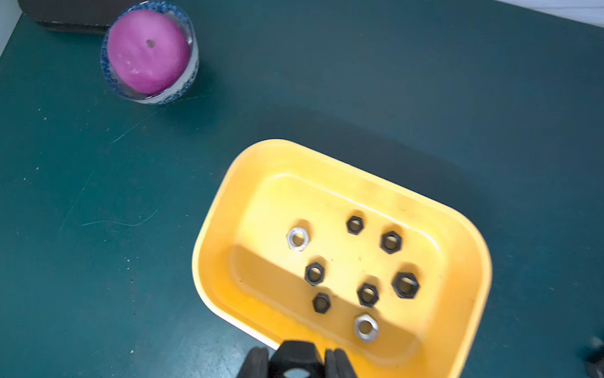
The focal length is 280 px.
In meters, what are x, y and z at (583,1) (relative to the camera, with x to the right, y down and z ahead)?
(0.304, -0.188, 0.334)

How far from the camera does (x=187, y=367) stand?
0.297 metres

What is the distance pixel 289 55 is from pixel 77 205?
0.335 m

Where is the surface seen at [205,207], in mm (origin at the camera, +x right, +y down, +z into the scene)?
(-119, 22, 339)

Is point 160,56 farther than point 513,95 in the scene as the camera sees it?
No

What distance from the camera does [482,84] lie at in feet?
1.132

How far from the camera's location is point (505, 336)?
0.928 ft

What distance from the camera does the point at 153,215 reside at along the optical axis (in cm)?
34.2

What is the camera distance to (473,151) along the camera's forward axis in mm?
328

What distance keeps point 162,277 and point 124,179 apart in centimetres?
13.2

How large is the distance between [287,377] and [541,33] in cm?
44.9

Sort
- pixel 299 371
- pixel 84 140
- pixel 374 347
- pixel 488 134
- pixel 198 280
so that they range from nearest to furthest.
1. pixel 299 371
2. pixel 198 280
3. pixel 374 347
4. pixel 488 134
5. pixel 84 140

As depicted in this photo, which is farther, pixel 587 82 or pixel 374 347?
pixel 587 82

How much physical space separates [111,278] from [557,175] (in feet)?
1.709

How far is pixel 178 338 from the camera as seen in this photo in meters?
0.305

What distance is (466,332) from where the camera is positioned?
227mm

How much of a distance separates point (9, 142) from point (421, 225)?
559 mm

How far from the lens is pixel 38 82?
40.2 cm

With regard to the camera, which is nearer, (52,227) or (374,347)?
(374,347)

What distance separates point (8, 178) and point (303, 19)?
45.8cm

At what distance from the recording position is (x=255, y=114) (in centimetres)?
36.1

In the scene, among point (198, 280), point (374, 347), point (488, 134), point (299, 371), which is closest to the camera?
point (299, 371)

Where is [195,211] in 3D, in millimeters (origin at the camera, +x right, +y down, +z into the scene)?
(-133, 27, 339)
